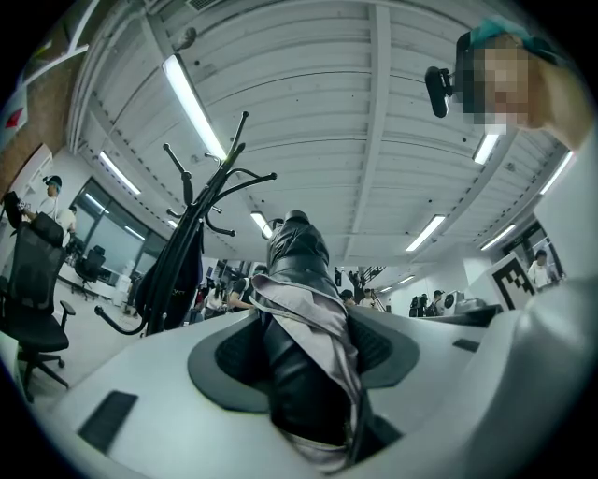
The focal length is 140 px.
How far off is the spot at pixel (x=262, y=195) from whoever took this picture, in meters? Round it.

2.3 meters

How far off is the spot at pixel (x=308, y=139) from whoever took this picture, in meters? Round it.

1.5 meters

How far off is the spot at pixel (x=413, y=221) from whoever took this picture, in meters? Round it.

2.4 meters

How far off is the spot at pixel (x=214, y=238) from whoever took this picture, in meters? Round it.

3.9 meters

